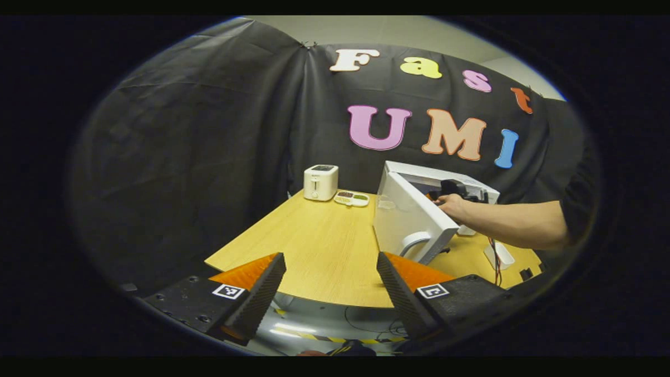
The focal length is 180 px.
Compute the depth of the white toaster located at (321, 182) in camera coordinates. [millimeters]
719 mm

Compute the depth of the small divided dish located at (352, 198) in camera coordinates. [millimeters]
817 mm

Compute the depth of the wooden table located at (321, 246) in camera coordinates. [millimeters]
449 mm

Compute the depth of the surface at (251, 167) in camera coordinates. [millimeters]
681 mm

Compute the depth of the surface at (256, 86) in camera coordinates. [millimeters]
543 mm

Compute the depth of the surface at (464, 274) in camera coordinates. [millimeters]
339 mm

